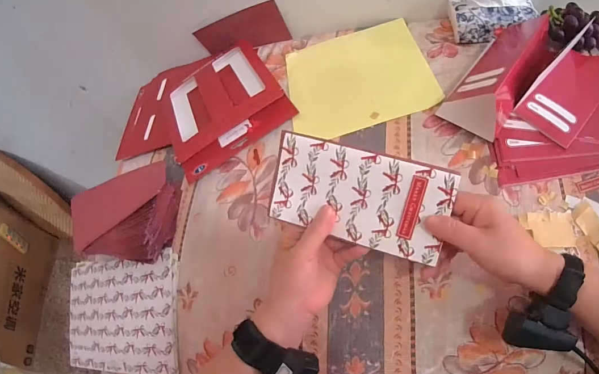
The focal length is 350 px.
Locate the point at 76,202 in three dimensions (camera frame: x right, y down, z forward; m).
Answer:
(-0.359, 0.028, 0.473)

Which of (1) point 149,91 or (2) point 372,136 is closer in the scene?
(2) point 372,136

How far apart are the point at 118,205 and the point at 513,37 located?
616 mm

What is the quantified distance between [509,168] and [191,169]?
0.433 meters

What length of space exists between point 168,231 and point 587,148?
0.566 meters

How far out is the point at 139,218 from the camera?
0.417m

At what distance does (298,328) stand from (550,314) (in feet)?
0.764

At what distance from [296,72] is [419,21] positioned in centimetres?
23.2

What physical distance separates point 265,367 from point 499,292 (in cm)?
25.0

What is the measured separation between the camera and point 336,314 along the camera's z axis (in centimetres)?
36.6

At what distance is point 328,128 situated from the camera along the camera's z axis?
472 millimetres

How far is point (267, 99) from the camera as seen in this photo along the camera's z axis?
1.711 ft

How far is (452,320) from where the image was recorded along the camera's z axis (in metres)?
0.316

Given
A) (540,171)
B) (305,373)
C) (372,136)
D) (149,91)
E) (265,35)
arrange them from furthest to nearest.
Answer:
(149,91)
(265,35)
(372,136)
(540,171)
(305,373)

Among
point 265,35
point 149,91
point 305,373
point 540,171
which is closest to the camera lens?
point 305,373

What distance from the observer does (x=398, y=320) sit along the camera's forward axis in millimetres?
338

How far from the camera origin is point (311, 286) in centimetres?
32.8

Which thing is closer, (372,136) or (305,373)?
(305,373)

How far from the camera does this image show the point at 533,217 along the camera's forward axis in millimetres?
313

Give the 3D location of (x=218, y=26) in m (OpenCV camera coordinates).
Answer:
(-0.160, -0.288, 0.586)

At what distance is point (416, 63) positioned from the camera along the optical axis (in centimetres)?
47.8

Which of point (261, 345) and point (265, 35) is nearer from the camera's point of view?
point (261, 345)

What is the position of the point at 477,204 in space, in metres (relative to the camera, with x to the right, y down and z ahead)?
(0.153, 0.016, 0.276)
